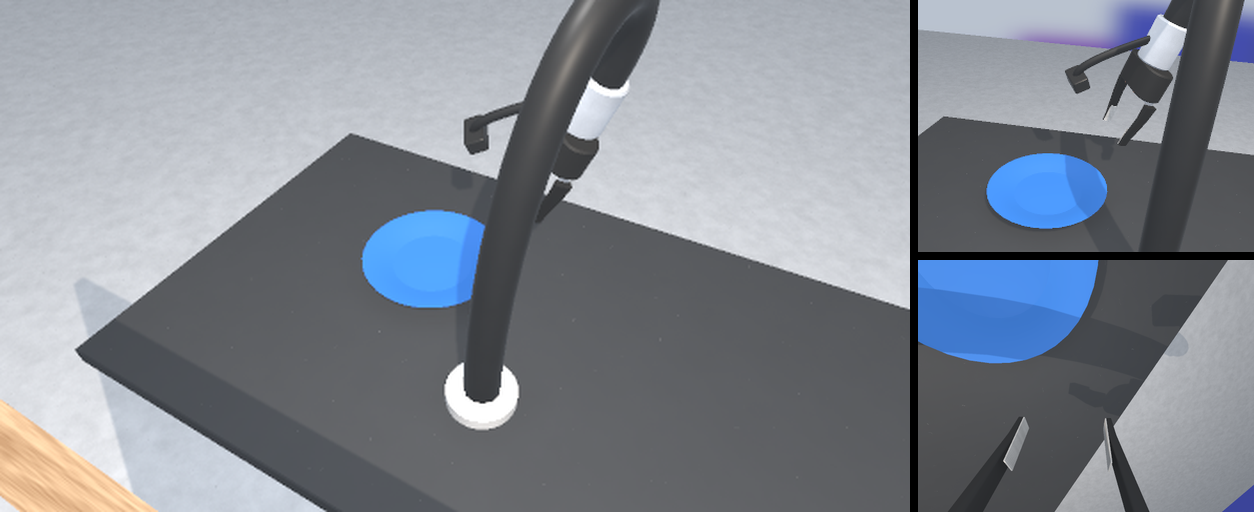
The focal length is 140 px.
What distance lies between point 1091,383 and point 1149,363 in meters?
0.099

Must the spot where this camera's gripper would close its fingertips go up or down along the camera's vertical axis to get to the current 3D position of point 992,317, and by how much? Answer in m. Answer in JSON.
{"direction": "up", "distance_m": 0.109}

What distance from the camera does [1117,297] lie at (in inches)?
6.55

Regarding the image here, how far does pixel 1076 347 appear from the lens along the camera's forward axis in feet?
0.588

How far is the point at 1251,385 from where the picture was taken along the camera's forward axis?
4.695 ft

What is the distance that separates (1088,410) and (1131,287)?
17.9 centimetres

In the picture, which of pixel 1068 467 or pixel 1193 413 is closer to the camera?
pixel 1068 467

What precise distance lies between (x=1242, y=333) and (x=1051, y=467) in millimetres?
1755

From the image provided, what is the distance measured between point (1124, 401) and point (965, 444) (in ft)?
0.824

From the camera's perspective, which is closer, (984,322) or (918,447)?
(984,322)

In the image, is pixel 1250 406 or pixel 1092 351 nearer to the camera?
pixel 1092 351

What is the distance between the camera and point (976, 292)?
5.26 inches

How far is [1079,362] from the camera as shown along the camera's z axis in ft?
0.616

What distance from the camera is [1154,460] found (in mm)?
1575

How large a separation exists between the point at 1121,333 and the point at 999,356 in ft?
0.502

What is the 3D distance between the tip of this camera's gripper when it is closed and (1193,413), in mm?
1729

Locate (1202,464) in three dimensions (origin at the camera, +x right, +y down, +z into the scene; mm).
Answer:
(1599, 1079, 1856)

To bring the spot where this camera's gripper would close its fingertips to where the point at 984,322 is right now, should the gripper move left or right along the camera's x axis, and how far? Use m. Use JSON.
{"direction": "left", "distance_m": 0.087}

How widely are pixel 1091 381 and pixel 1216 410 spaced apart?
6.273ft

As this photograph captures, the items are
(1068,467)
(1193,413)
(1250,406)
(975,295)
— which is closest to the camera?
(975,295)

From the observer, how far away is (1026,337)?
150mm

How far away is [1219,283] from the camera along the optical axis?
93.4 cm

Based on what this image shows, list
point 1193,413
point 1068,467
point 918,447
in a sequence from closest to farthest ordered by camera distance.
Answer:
point 918,447 < point 1068,467 < point 1193,413

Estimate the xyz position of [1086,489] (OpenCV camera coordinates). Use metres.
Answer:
(0.009, 1.158, 1.508)

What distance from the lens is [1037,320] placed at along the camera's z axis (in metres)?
0.149

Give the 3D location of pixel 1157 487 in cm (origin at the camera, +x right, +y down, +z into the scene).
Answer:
(96.5, 137.8, 183.1)

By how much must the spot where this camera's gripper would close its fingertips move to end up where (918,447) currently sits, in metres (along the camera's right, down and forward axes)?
(-0.209, 0.048, 0.054)
